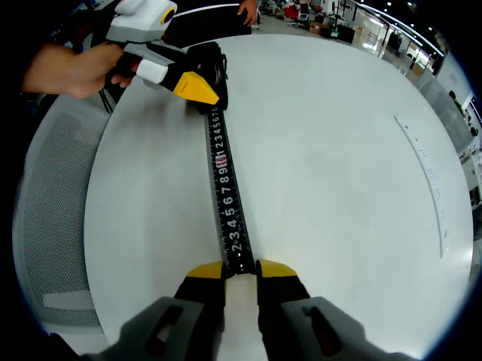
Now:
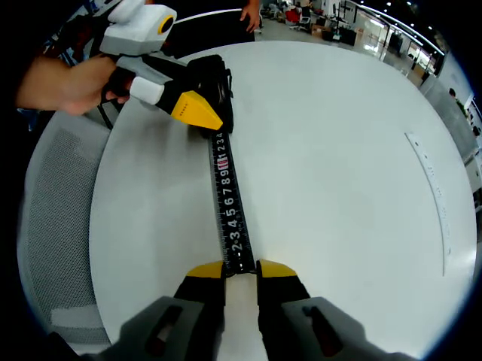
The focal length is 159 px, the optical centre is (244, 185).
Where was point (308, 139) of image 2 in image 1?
[298, 120]
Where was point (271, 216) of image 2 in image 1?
[260, 186]
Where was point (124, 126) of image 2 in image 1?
[124, 109]
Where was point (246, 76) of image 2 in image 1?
[242, 65]
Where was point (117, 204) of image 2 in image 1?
[113, 180]
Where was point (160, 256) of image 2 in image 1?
[152, 226]
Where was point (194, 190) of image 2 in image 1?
[188, 162]
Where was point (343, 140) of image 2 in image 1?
[332, 122]
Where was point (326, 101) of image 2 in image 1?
[317, 89]
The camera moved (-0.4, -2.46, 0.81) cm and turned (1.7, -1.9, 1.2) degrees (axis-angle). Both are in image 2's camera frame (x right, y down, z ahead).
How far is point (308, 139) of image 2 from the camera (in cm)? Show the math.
In image 1: (298, 120)
Lens distortion: too large to triangulate
Depth ≈ 17.6 cm
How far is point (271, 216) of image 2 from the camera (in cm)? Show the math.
In image 1: (260, 186)
Lens distortion: small
With the camera's turn undone = (260, 186) rotated by (-1.7, 1.9, -1.2) degrees = (265, 190)
Parallax in y = 190 − 216 = -26 px
Pixels from centre = 190 − 185 = 5 px
Depth = (focal length × move down − pixels from centre × move ahead) / parallax = (159 × (-2.46) − 5 × 0.81) / (-26) = (-391.14 − 4.05) / (-26) = -395.19 / (-26) = 15.2 cm
